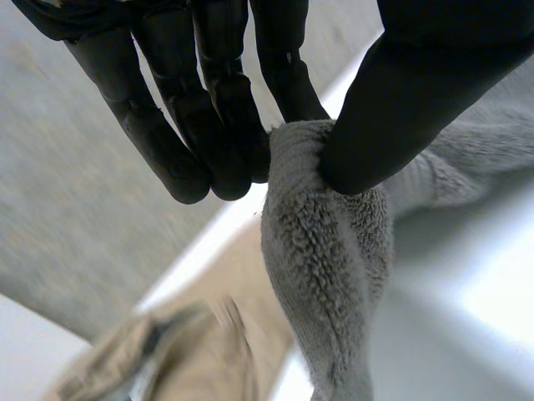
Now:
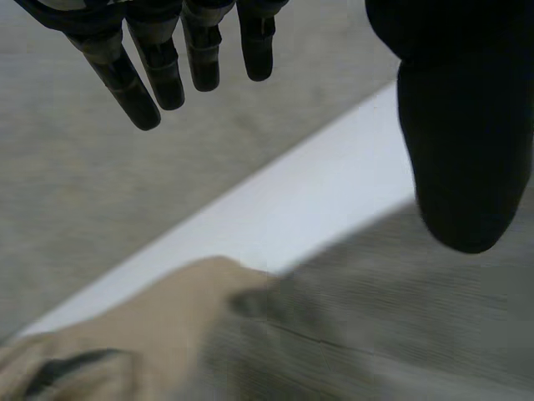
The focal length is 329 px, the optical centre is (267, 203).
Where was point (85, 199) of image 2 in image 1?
[141, 193]
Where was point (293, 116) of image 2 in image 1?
[315, 64]
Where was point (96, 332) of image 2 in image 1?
[185, 301]
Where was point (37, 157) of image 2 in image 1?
[90, 164]
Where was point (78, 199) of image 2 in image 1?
[135, 195]
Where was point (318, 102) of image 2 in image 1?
[337, 42]
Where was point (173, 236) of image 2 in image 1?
[229, 210]
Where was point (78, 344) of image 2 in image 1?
[173, 312]
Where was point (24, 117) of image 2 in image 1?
[70, 130]
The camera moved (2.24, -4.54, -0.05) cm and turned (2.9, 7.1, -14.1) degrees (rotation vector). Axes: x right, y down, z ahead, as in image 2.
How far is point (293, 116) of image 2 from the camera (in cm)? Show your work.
In image 1: (315, 64)
Lens distortion: small
Corrected for the turn = (315, 64) rotated by (-2.9, -7.1, 14.1) degrees = (303, 95)
Shift in y = 95 - 116 = -21 px
Pixels from centre = 95 - 203 = -108 px
Depth = (focal length * move down - pixels from centre * move ahead) / shift = (329 * (-4.54) - (-108) * (-0.05)) / (-21) = (-1493.66 - 5.4) / (-21) = -1499.06 / (-21) = 71.4 cm
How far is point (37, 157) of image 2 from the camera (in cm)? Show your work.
In image 1: (90, 164)
Lens distortion: small
Corrected for the turn = (90, 164) rotated by (-2.9, -7.1, 14.1) degrees = (50, 128)
Shift in y = 128 - 157 = -29 px
Pixels from centre = 128 - 203 = -75 px
Depth = (focal length * move down - pixels from centre * move ahead) / shift = (329 * (-4.54) - (-75) * (-0.05)) / (-29) = (-1493.66 - 3.75) / (-29) = -1497.41 / (-29) = 51.6 cm
